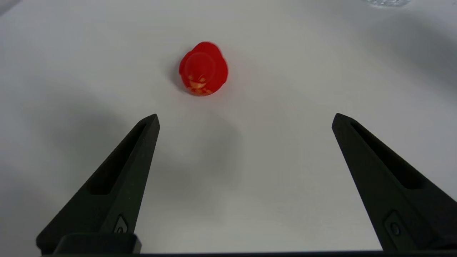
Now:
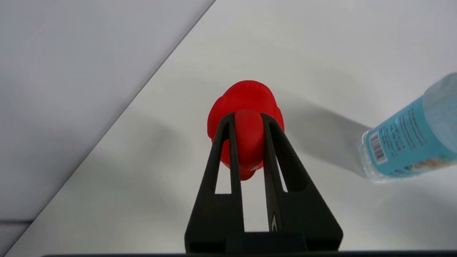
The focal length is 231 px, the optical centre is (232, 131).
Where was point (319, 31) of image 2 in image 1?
out of view
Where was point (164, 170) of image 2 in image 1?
out of view
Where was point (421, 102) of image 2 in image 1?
out of view
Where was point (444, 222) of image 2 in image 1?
[430, 49]
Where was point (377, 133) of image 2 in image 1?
out of view
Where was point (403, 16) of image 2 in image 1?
out of view
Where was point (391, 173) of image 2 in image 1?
out of view
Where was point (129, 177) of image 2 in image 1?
out of view
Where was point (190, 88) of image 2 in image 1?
out of view
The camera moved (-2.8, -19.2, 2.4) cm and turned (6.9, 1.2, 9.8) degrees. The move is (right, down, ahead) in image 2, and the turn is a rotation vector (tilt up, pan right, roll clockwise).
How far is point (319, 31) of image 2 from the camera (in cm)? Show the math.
Match in image 1: out of view, so can't triangulate
Estimated depth ~ 34.6 cm
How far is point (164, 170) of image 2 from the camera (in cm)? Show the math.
Match in image 1: out of view, so can't triangulate
Estimated depth ~ 26.8 cm
